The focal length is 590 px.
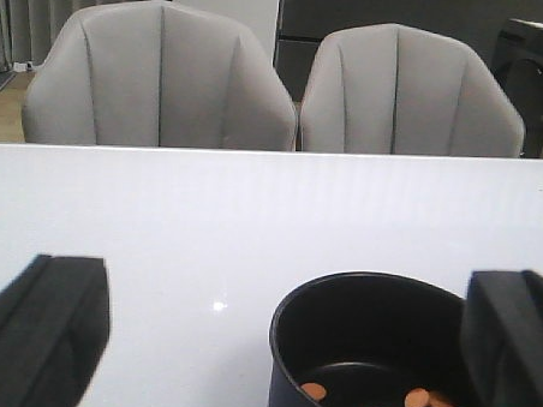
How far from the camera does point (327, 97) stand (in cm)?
115.1

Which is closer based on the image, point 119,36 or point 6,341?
point 6,341

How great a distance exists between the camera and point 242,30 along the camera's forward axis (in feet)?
3.787

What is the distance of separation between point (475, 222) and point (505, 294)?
2.349ft

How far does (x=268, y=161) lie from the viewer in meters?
0.893

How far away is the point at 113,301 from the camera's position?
54.9 cm

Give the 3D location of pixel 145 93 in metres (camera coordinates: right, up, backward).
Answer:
(-0.241, 0.212, -1.132)

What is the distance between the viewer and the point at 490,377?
0.320 feet

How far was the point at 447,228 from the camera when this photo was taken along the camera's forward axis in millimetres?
751

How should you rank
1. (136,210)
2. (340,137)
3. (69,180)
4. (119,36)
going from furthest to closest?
(340,137), (119,36), (69,180), (136,210)

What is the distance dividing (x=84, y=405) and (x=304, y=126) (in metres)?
0.762

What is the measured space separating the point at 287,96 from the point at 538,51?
1397 millimetres

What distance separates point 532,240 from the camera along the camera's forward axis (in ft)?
2.448

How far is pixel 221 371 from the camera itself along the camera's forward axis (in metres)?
0.479

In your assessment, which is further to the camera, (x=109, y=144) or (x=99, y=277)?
(x=109, y=144)

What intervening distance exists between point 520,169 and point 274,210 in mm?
473

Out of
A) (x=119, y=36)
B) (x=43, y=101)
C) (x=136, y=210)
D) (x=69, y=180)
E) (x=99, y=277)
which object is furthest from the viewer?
(x=119, y=36)

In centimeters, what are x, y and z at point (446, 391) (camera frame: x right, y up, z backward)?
(13.1, -14.1, -44.8)

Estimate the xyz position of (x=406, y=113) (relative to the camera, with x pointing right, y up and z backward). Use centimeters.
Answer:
(29.2, 19.5, -125.4)

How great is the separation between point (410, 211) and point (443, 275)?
0.495ft

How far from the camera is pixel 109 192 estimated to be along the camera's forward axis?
75.1 centimetres

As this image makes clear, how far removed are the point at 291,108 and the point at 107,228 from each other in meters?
0.531
